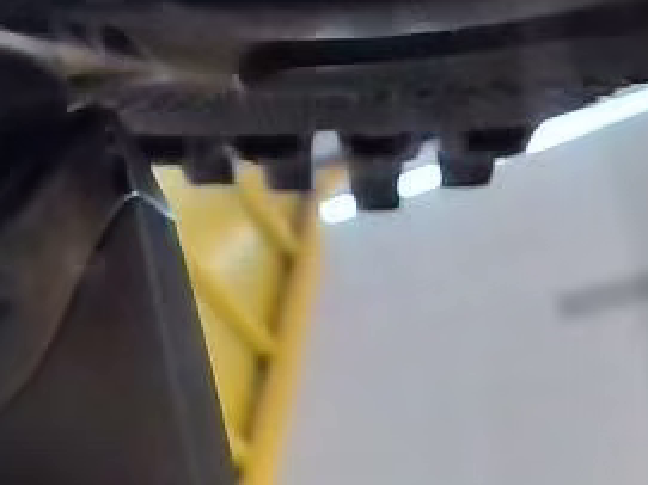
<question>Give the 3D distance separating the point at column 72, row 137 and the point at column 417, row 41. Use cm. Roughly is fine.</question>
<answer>3 centimetres</answer>
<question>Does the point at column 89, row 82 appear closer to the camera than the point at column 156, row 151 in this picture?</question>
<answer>Yep</answer>
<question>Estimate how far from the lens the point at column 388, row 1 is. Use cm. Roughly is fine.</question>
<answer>6 centimetres</answer>
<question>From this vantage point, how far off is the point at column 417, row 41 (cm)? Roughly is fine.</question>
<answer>7 centimetres</answer>
